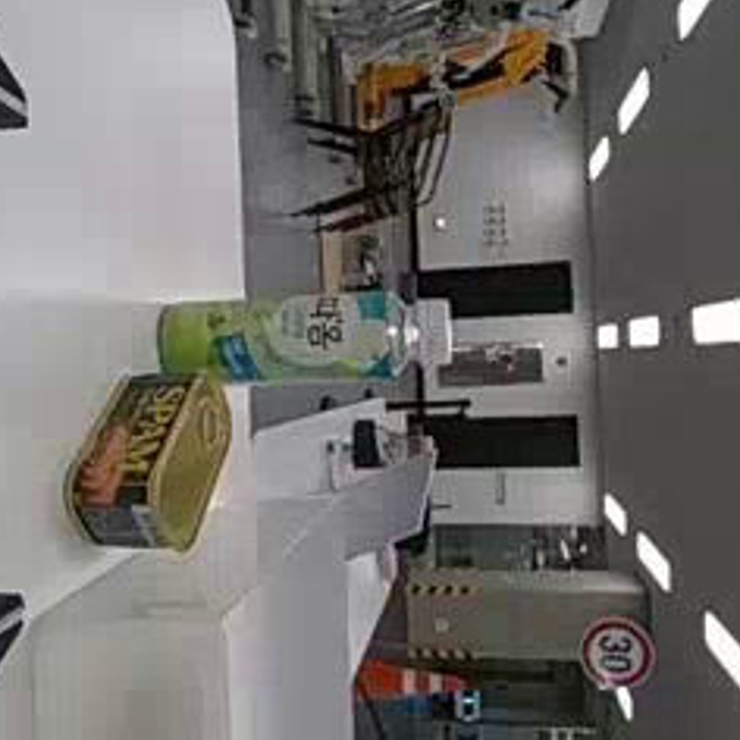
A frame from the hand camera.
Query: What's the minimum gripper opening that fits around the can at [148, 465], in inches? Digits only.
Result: 2.9
